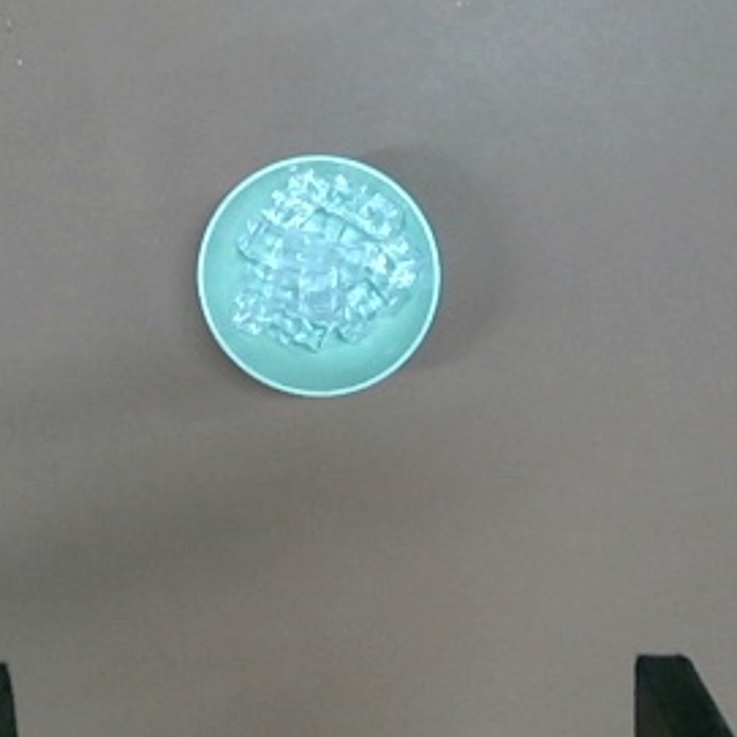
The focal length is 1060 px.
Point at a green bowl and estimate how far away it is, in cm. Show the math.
Position in the image: (349, 365)
Edge pixels: (197, 276), (439, 276)
Size in the image = 439 − 197 = 242 px
Real size ≈ 13.7 cm
Depth = focal length × real size ÷ size in the image = 1060 × 13.7 ÷ 242 = 60.0 cm
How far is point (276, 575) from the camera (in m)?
0.66
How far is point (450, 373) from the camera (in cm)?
64.4
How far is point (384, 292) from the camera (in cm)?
61.4
